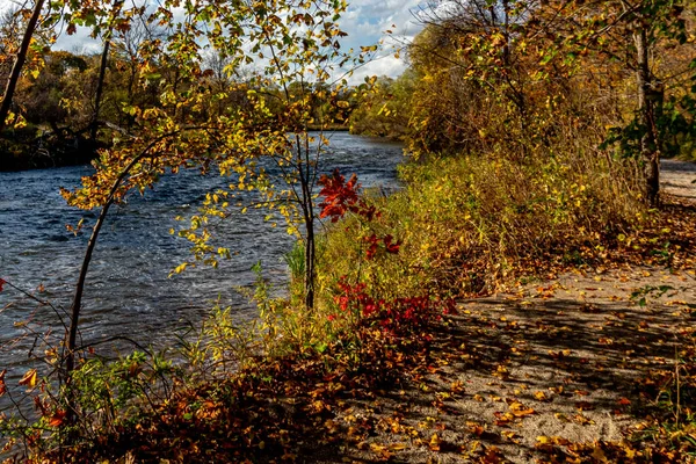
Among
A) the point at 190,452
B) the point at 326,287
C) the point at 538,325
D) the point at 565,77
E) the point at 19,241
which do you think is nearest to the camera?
the point at 190,452

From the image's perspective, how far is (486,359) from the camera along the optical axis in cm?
458

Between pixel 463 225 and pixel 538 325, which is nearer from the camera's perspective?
pixel 538 325

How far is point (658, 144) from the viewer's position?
368 centimetres

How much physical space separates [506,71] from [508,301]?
4.40 meters

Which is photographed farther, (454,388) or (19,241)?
(19,241)

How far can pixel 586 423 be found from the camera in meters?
3.57

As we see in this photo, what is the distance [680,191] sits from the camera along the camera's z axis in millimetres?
10773

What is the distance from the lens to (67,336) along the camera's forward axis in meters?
4.02

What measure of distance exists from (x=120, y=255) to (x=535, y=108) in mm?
8804

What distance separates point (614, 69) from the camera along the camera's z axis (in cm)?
870

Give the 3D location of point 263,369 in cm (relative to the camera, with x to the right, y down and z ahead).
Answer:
(-77, 126, 455)

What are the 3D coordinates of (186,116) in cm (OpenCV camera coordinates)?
(-159, -113, 486)

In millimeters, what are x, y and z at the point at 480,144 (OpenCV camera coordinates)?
(2685, -1770, 10008)

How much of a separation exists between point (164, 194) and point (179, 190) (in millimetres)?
655

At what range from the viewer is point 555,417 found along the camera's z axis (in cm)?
368

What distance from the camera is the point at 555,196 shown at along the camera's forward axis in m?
7.50

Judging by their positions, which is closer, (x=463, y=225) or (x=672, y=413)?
(x=672, y=413)

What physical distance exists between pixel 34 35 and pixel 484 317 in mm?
4732

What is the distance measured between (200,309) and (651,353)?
5915mm

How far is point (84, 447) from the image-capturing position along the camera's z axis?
3436 mm

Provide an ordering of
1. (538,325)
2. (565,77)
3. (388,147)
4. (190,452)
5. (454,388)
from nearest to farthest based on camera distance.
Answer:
(190,452)
(454,388)
(538,325)
(565,77)
(388,147)

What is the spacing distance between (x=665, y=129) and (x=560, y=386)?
6.98ft
